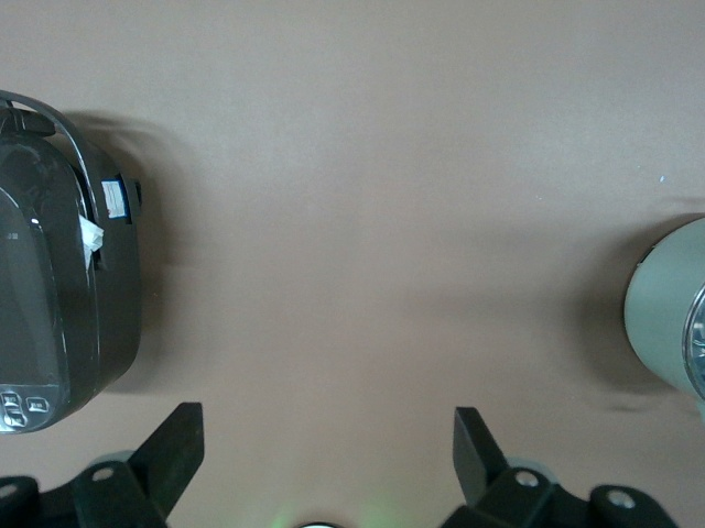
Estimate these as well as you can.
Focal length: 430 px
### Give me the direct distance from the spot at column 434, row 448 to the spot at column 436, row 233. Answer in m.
roughly 0.336 m

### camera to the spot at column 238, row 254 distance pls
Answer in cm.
roughly 61.6 cm

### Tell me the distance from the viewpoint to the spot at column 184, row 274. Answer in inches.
roughly 24.7 in

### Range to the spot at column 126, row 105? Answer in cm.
roughly 58.1 cm

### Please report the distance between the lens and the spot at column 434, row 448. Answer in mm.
roughly 662 mm

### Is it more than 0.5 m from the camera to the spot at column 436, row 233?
yes

